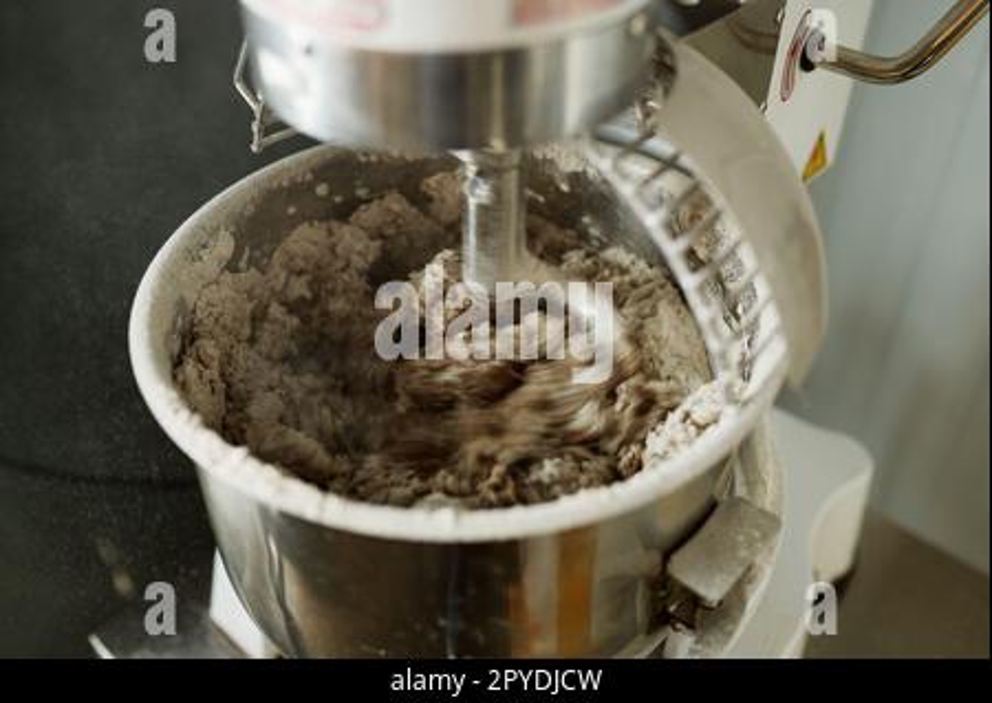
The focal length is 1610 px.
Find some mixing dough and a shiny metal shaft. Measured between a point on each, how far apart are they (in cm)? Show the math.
Mixing dough: at (435, 408), depth: about 90.0 cm
Shiny metal shaft: at (492, 217), depth: about 81.4 cm
Gap in the image plane: about 10.5 cm
Depth gap = 90.0 - 81.4 = 8.6 cm
Straight-line distance = sqrt(gap in the image plane^2 + depth gap^2) = sqrt(10.5^2 + 8.6^2) = 13.6 cm
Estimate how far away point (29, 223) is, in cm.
91.2
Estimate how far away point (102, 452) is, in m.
0.957
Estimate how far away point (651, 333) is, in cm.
93.7
